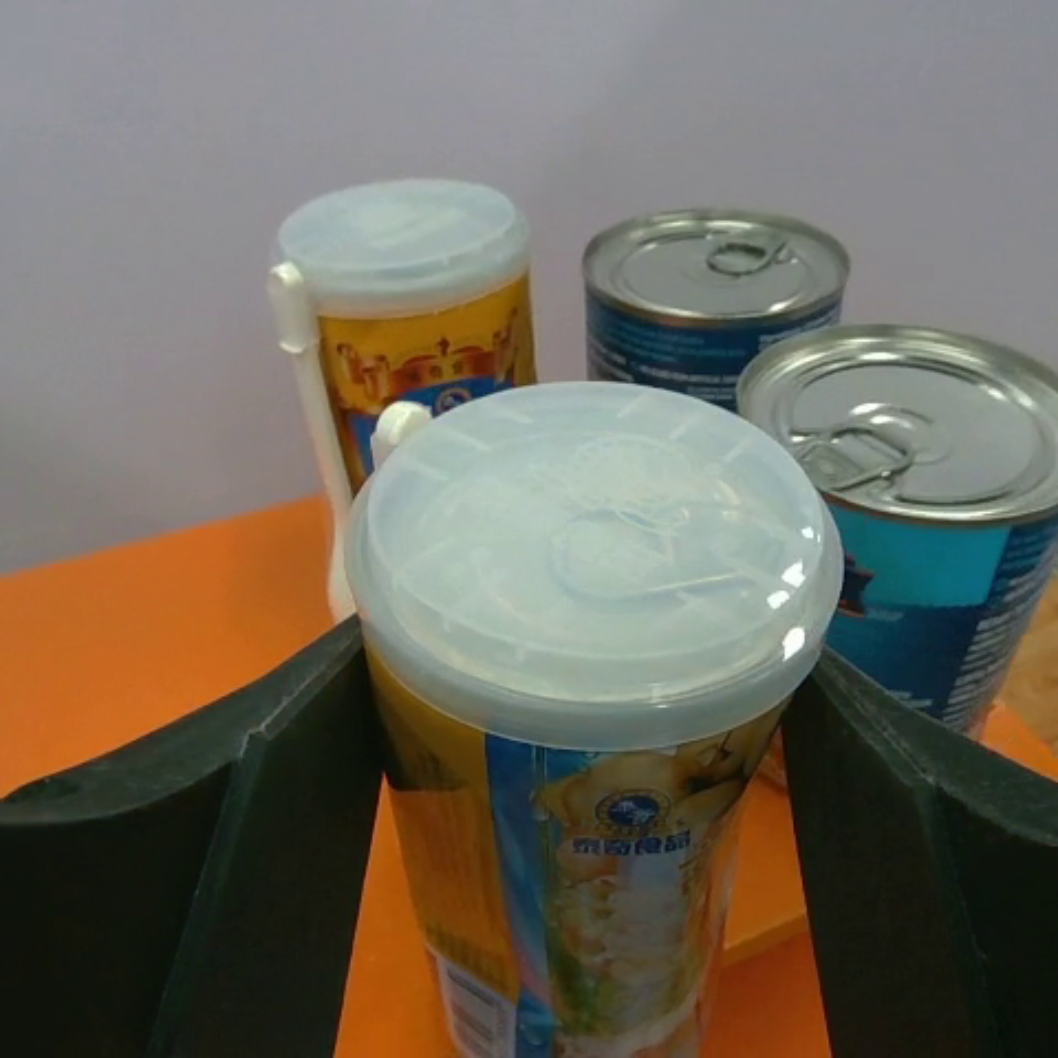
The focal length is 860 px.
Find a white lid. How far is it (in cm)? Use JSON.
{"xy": [594, 563], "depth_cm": 10.9}
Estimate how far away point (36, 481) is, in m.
0.52
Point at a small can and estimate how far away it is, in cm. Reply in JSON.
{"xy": [693, 287], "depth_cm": 26.6}
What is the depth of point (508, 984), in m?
0.14
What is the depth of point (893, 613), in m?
0.20
